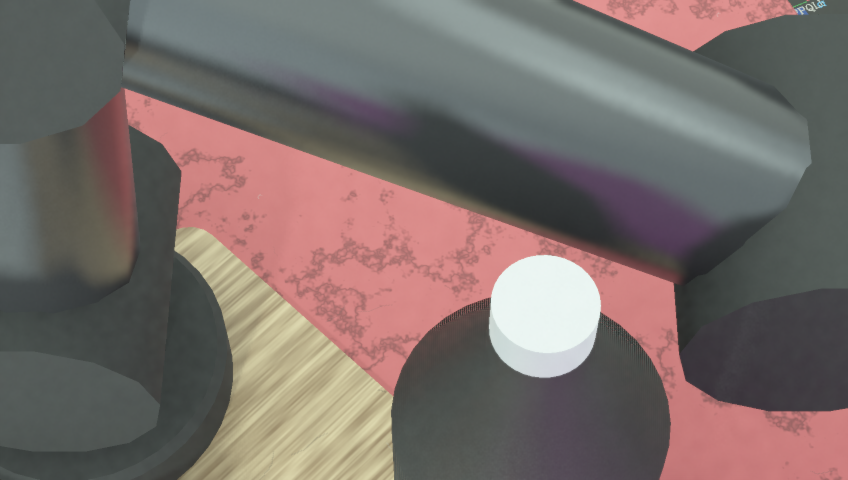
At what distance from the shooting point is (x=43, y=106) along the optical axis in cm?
47.6

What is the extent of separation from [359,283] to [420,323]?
0.121 feet

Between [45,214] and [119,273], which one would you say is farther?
[119,273]

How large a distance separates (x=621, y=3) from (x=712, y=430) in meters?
0.249

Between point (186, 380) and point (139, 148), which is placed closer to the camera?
point (139, 148)

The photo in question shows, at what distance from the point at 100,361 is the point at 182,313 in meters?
0.127

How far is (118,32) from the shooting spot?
1.464 feet

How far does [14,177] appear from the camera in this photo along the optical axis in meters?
0.544

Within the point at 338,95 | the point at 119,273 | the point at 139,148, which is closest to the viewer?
the point at 338,95

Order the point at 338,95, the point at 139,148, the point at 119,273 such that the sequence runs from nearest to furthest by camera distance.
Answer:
the point at 338,95
the point at 119,273
the point at 139,148

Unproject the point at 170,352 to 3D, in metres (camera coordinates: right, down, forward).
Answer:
(-0.115, 0.051, 0.748)

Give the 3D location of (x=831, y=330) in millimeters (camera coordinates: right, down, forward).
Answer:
(139, 31, 561)

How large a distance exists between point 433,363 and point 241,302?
31.2 cm

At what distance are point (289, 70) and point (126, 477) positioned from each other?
29.6cm

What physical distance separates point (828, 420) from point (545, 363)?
36.1 centimetres

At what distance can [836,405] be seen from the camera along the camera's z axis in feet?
2.020

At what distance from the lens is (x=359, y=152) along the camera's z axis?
0.514 m

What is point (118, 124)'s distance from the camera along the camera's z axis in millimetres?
571

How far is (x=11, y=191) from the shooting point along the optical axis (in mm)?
551

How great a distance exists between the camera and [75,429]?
27.03 inches

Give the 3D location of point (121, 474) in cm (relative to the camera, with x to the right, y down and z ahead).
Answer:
(-13.2, 10.3, 72.1)

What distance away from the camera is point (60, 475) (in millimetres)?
719

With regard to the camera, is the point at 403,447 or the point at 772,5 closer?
the point at 403,447
